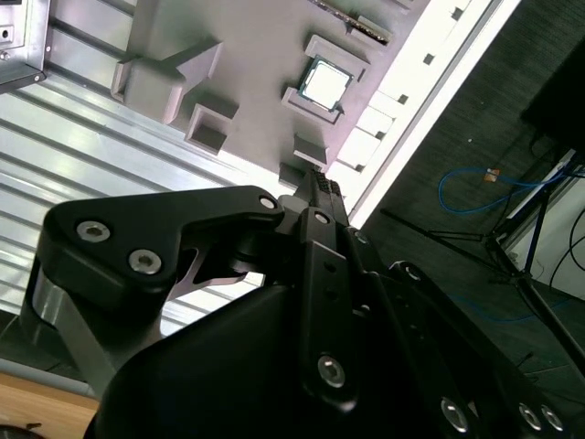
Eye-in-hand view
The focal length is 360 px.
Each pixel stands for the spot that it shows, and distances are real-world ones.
Input: What's the spatial distance between the spot at <332, 164> and the spot at <234, 251>?
Output: I'd say 280 millimetres.
Input: Seen from the camera, which is farther off, the spot at <234, 251> or the spot at <367, 25>?
Output: The spot at <367, 25> is further away.
Input: Where along the depth axis is the spot at <92, 340>, counting from the camera?
Output: Maybe 67 millimetres.
Input: Is the gap between the camera and the spot at <332, 164> smaller than 800 millimetres? True or false?
Output: true
Input: Let me know the depth of the spot at <266, 185>.
Output: Depth: 399 millimetres.
